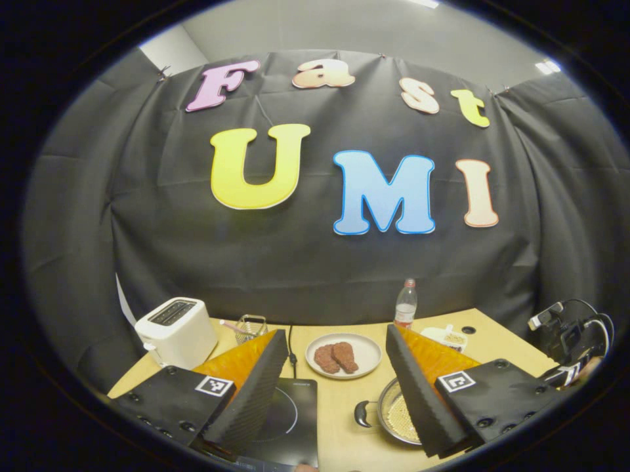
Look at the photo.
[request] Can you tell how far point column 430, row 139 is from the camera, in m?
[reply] 0.564 meters
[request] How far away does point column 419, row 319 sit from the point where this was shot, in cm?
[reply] 61.2 centimeters
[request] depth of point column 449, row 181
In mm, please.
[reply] 573 millimeters
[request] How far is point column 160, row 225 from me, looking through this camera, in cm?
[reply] 60.9 centimeters
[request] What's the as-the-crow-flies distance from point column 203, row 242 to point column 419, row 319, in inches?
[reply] 31.0 inches
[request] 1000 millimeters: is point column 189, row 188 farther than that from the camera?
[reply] no
